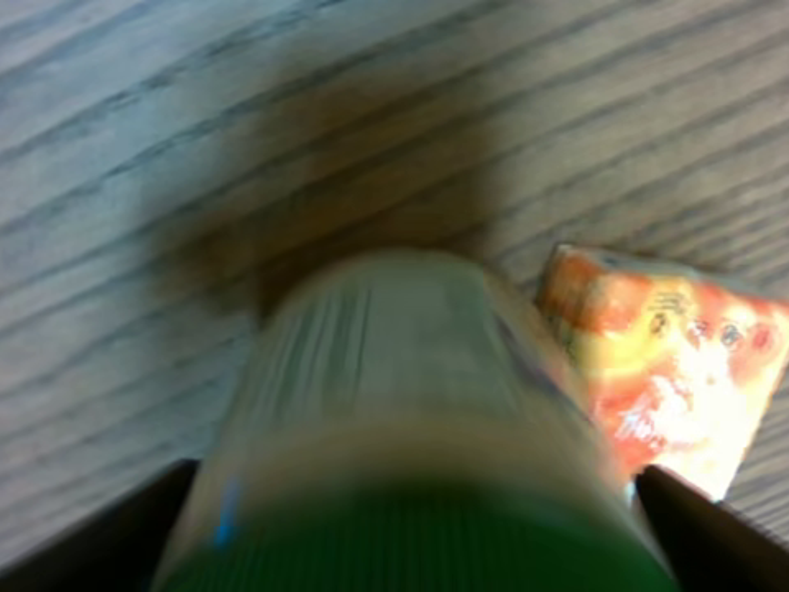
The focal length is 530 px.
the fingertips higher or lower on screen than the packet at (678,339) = lower
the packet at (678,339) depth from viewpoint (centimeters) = 11
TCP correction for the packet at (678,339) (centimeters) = right 5, up 2
